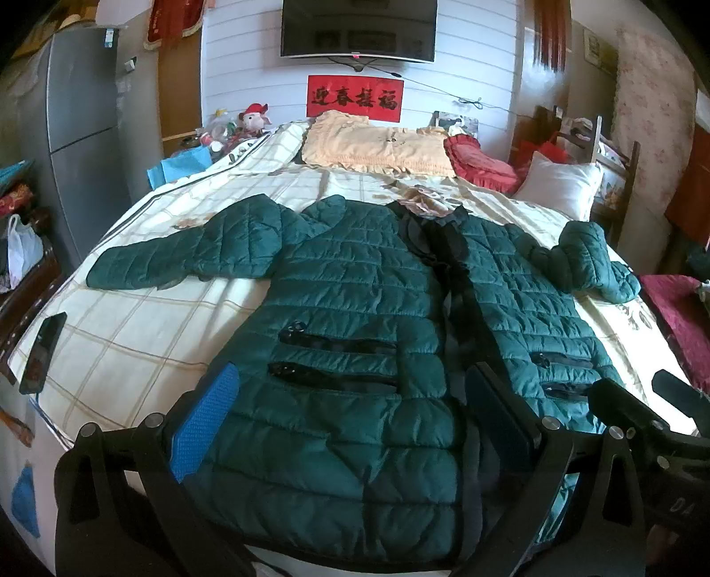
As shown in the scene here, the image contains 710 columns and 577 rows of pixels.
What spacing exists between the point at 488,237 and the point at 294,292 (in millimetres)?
363

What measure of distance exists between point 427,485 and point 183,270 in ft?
1.299

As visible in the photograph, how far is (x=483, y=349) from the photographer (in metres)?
0.245

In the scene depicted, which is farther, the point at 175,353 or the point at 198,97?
the point at 198,97

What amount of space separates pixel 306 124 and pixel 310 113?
0.540 ft

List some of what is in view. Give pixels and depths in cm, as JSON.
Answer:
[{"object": "dark green quilted jacket", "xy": [346, 302], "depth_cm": 29.5}, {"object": "bed", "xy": [133, 320], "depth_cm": 28.5}]

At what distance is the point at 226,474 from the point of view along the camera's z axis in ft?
0.475

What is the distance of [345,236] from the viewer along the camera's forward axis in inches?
16.08

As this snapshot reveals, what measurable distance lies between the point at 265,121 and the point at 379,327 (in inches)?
52.85

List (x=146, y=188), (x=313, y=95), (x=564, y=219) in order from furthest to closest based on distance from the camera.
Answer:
(x=146, y=188)
(x=313, y=95)
(x=564, y=219)

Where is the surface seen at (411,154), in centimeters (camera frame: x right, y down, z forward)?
(25.3, -57.1, 102.7)

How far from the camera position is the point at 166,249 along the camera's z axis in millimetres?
368

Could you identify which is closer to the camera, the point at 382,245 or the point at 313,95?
the point at 382,245

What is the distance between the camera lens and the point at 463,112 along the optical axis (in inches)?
43.91

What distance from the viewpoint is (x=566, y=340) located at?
10.07 inches

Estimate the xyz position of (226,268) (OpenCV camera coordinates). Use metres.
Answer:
(-0.172, -0.031, 0.349)

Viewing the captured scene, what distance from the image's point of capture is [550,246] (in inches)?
20.45

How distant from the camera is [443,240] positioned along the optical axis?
0.418 meters
